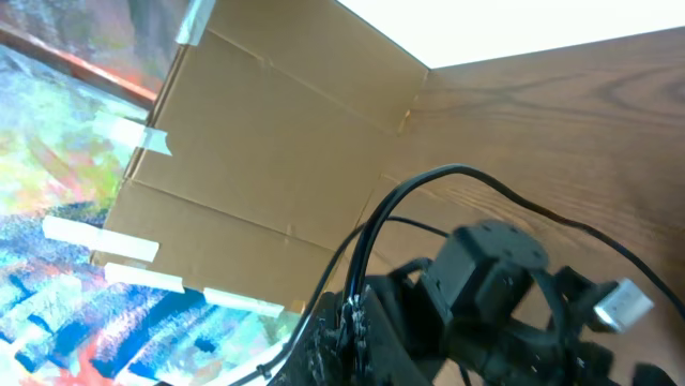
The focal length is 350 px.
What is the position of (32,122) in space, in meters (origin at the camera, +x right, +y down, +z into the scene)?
(-0.616, -0.138, 0.691)

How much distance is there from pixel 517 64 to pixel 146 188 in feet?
2.823

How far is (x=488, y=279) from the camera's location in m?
0.240

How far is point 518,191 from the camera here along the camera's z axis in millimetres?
614

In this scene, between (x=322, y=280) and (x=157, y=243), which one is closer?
(x=157, y=243)

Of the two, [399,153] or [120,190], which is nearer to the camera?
[120,190]

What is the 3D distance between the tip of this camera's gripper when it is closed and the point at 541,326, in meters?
0.521

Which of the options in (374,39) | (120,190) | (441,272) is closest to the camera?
(441,272)

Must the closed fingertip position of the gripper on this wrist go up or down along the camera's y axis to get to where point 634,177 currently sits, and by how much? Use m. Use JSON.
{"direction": "up", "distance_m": 0.054}

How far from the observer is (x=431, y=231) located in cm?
75.5

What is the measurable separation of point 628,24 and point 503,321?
55.6 centimetres

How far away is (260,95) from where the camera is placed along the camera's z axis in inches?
32.82

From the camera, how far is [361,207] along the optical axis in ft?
3.338

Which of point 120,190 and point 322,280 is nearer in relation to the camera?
point 120,190

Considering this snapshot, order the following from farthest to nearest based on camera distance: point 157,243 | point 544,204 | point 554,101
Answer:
1. point 157,243
2. point 554,101
3. point 544,204

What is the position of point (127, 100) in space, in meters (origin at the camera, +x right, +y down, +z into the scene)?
(-0.455, -0.195, 0.741)

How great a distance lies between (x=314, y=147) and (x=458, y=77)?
0.408m

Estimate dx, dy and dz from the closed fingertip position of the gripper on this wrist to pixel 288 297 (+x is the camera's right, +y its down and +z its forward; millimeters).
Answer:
(-146, 269, 900)

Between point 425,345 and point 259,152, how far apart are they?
0.689m

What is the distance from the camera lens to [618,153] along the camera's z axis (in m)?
0.500

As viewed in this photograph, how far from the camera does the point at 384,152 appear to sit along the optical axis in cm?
100.7

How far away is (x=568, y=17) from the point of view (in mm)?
577

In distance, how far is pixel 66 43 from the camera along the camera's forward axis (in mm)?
683

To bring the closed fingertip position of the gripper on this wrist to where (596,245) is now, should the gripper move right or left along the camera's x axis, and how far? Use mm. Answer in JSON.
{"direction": "right", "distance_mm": 358}

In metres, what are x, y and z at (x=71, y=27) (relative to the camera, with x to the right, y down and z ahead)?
(-0.530, -0.324, 0.680)

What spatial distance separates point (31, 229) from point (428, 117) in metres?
0.954

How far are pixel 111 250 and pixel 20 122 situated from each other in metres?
0.314
